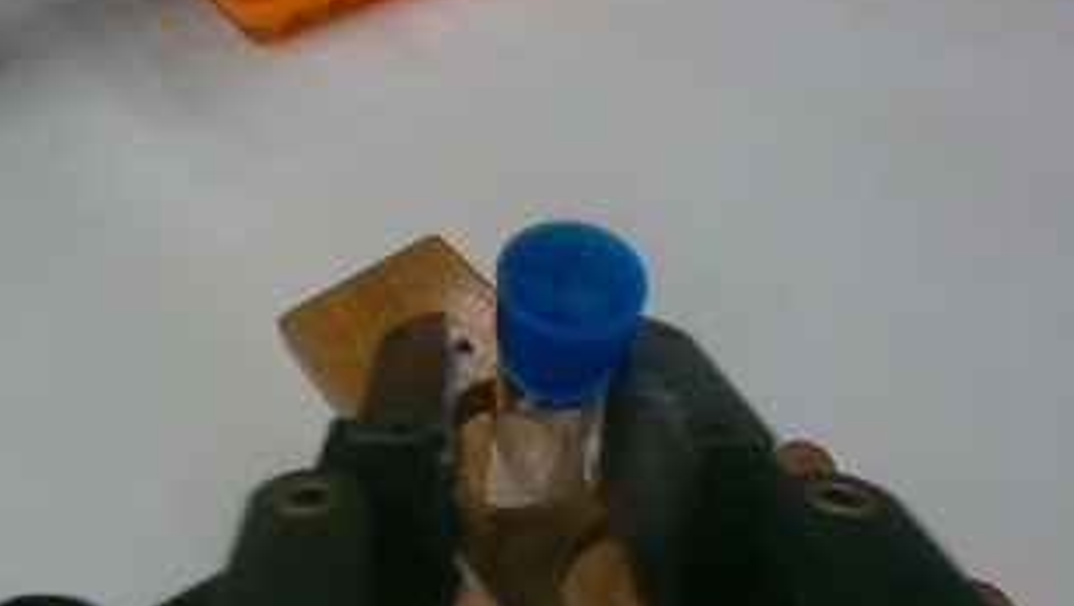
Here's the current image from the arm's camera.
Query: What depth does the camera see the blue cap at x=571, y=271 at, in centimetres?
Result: Roughly 7.4 centimetres
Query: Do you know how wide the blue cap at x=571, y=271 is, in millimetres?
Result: Roughly 13 millimetres
